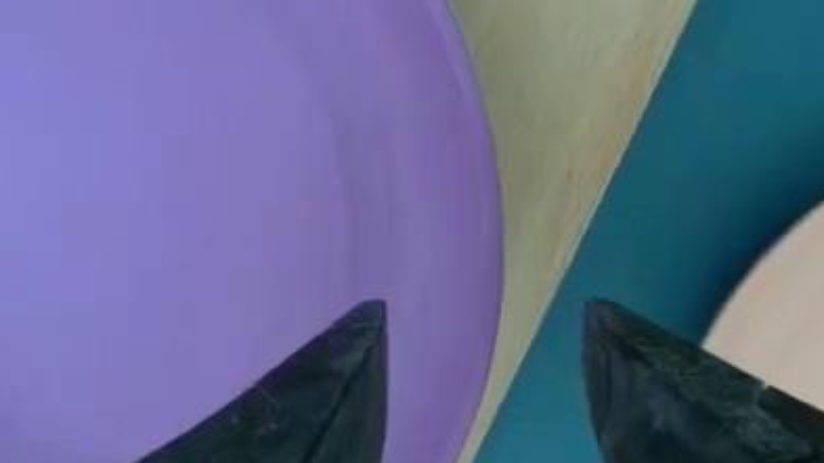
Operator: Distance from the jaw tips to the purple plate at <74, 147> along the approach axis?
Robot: 2.4 inches forward.
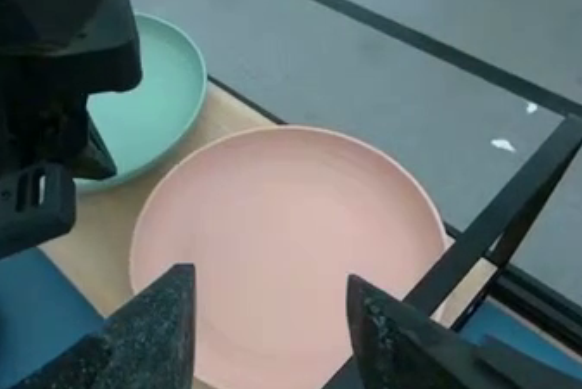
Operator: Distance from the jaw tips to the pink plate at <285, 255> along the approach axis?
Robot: 9.5 inches forward.
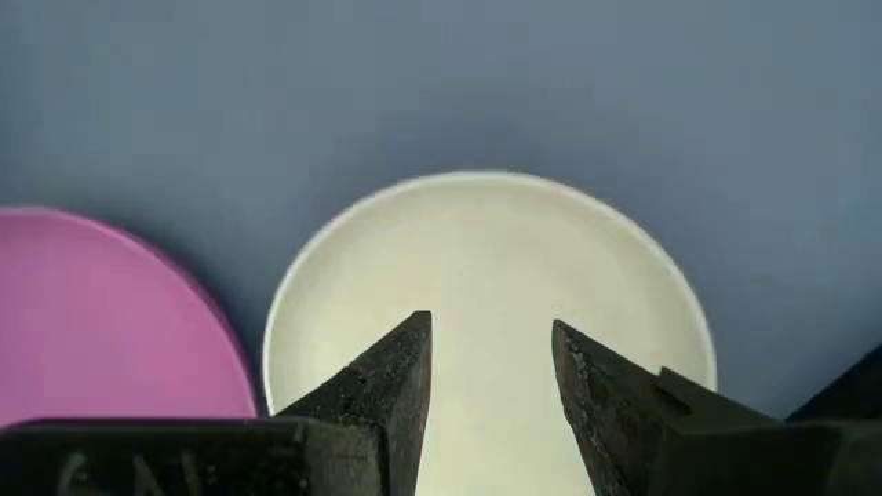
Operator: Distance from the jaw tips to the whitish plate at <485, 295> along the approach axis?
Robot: 3.8 inches forward.
